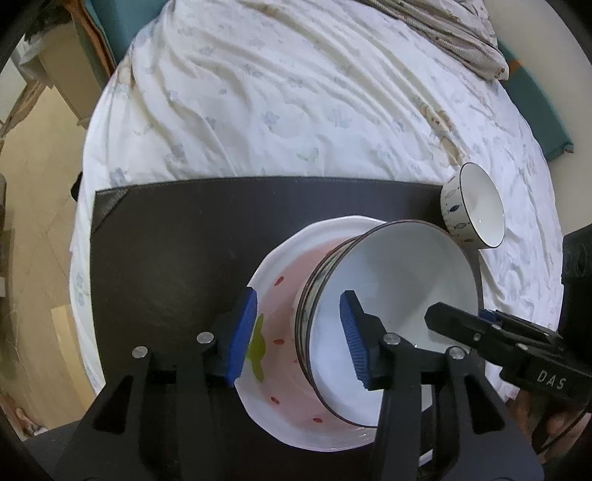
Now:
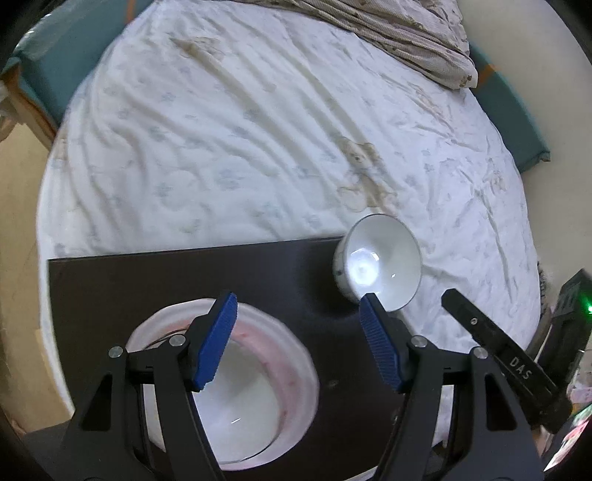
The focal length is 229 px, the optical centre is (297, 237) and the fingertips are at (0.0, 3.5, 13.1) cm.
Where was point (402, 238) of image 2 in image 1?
[487, 189]
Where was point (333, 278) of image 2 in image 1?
[441, 217]
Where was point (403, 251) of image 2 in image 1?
[486, 202]
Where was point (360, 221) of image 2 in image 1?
[463, 167]
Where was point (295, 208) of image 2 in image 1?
[401, 154]
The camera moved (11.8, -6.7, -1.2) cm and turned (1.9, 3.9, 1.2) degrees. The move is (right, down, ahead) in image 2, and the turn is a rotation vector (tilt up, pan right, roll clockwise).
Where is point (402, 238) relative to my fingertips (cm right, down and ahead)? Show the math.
Match in image 1: (487, 189)
Lens distortion: too large to triangulate
Depth ≈ 26.8 cm
Right of the camera ≈ 13.2 cm
Down from the camera ≈ 0.1 cm
Offset = (right, down, depth) - fingertips = (13.2, 0.1, 26.8) - (0.0, 3.5, 13.1) = (13.2, -3.4, 13.7) cm
If I closed now, would that point be between the fingertips? no
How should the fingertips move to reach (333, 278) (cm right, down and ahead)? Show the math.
Match in image 1: (441, 217)
Lens distortion: too large to triangulate
Depth ≈ 27.9 cm
Right of the camera = (x - centre x) * depth / focal length = (333 - 297) * 27.9 / 229 = 4.4 cm
Down from the camera = (y - centre y) * depth / focal length = (278 - 237) * 27.9 / 229 = 5.0 cm
Offset = (right, down, depth) - fingertips = (4.4, 5.0, 27.9) - (0.0, 3.5, 13.1) = (4.4, 1.5, 14.8) cm
If I closed now, would that point be between the fingertips? no
